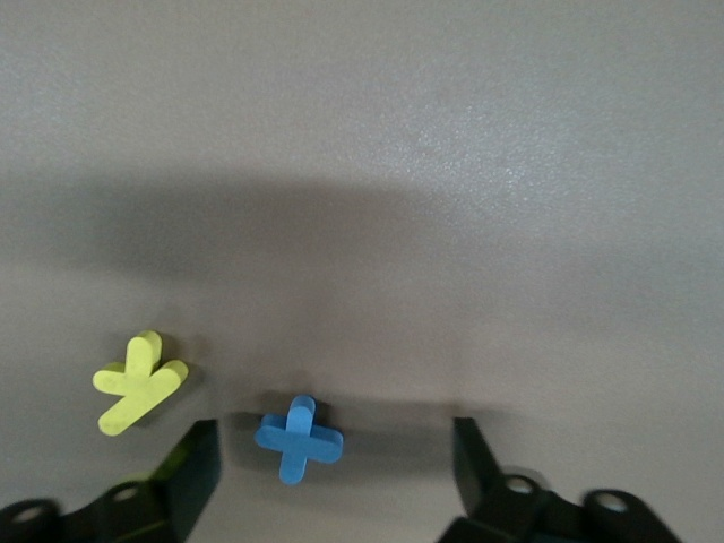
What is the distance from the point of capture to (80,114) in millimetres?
135

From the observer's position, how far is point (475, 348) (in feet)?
0.49

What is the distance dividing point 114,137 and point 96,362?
76 mm

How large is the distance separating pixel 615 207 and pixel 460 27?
0.07 metres

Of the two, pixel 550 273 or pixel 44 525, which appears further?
pixel 550 273

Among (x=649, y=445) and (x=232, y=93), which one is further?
(x=649, y=445)

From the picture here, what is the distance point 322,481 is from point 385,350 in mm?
55

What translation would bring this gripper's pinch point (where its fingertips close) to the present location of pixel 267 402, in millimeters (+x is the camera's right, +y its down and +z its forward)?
(-23, -15, -12)

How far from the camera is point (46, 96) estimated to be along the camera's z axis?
5.27 inches

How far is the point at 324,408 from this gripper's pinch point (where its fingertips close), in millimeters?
17

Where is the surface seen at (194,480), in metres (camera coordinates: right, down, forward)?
(-0.051, 0.062, 0.129)

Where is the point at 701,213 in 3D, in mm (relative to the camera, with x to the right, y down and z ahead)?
(109, -19, 140)

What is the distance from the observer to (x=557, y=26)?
0.426ft

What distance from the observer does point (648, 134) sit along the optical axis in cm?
13.5

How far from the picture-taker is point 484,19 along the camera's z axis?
0.13 m

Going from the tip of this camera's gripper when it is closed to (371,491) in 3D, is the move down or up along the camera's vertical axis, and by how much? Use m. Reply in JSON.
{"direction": "down", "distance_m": 0.020}

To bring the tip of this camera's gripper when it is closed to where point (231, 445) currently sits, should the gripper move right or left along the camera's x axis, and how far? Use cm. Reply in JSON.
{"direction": "left", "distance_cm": 3.7}

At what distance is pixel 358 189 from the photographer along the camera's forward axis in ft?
0.46

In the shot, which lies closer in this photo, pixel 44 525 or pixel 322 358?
pixel 44 525

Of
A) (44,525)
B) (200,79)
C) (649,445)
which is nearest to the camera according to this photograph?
(44,525)

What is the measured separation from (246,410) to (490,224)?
4.11 inches

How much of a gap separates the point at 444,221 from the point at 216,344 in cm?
8.6

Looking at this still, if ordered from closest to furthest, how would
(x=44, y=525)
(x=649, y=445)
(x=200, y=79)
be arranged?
(x=44, y=525) < (x=200, y=79) < (x=649, y=445)

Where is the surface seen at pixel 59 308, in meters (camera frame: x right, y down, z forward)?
(-0.103, 0.012, 0.146)

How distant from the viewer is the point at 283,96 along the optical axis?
0.439ft

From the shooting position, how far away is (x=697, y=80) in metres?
0.13

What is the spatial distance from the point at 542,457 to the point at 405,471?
49mm
